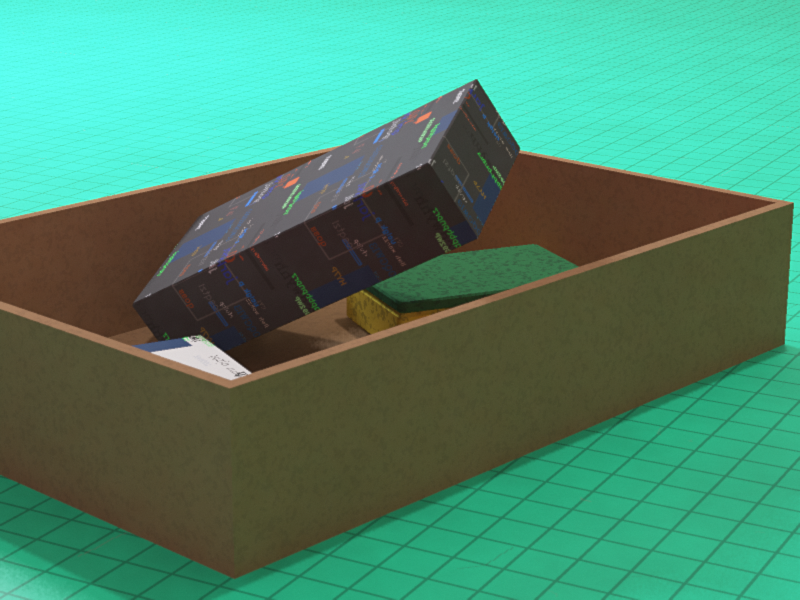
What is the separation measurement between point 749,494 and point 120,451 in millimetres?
257

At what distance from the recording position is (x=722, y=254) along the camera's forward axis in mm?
889

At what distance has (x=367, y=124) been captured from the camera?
1.484 metres

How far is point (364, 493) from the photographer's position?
730mm

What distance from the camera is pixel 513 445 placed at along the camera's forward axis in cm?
79.6

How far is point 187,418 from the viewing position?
2.243 feet

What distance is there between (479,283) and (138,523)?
0.921 ft

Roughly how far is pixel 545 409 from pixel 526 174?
0.258m

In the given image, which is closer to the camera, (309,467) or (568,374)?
(309,467)

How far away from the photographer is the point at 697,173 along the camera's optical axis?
1321 mm

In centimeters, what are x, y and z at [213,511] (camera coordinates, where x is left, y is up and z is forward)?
(6.9, -7.8, 68.5)

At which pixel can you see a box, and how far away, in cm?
[335, 224], 83.2 cm

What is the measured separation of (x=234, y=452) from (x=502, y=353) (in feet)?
0.496

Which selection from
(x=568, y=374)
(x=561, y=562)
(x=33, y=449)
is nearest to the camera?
(x=561, y=562)

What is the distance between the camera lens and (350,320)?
0.978 m

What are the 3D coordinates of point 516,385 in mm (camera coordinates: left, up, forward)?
(-50, -36, 789)

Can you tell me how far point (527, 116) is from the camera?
4.976 feet

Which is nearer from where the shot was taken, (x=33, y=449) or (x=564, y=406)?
(x=33, y=449)
